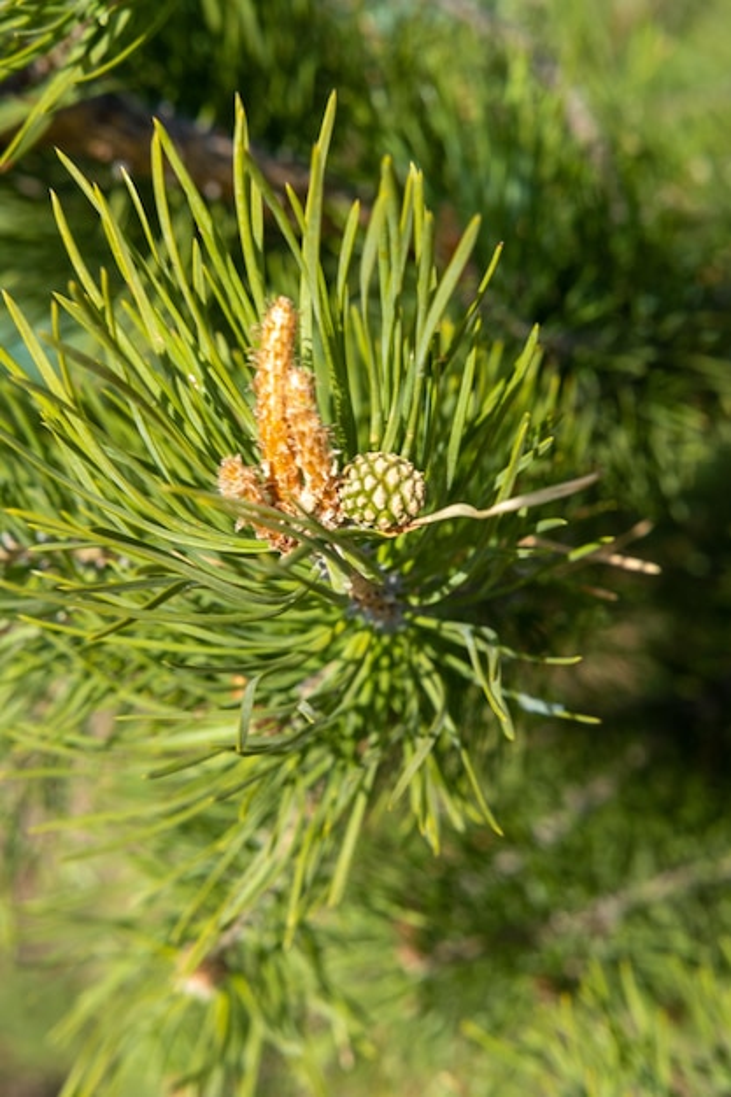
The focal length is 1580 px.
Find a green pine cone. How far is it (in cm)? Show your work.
Location: (381, 491)
Opposite edges: (340, 484), (423, 500)
Size in pixels = √((423 - 340)² + (500 - 484)²) = 85 px
True size ≈ 1.4 cm
Distance = focal length · true size / size in pixels = 1580 · 1.4 / 85 = 26.0 cm
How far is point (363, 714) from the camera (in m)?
0.313
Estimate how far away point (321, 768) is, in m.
0.315
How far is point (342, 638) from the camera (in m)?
0.307
